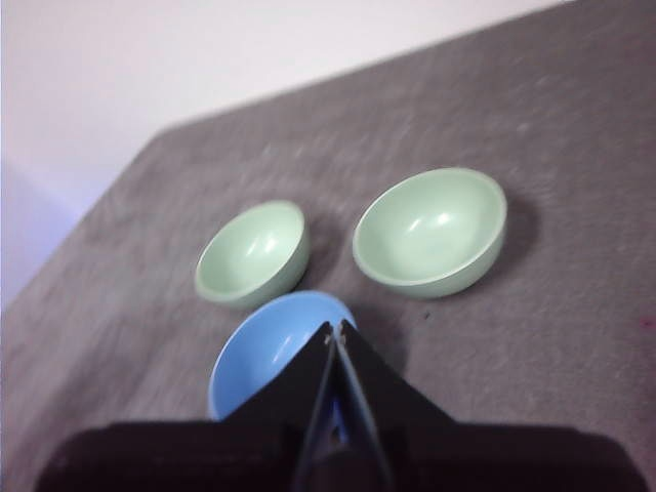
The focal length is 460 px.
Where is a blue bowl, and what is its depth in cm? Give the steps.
Location: (264, 355)
Endpoints: (209, 385), (337, 298)
Size in the image = sqrt((337 - 209)**2 + (385 - 298)**2) = 155 px
Actual size ~ 13.3 cm
Depth = focal length * actual size / size in the image = 460 * 13.3 / 155 = 39.5 cm
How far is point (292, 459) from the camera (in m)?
0.067
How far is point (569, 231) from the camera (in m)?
0.394
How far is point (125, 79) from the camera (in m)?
0.984
